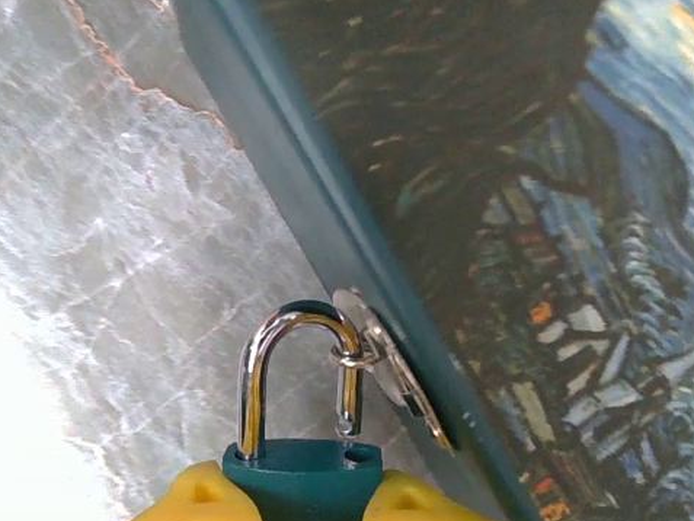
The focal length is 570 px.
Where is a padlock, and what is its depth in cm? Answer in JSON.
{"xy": [312, 486], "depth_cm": 8.0}
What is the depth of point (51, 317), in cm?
12.9
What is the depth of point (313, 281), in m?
0.137
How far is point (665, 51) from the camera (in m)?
0.067
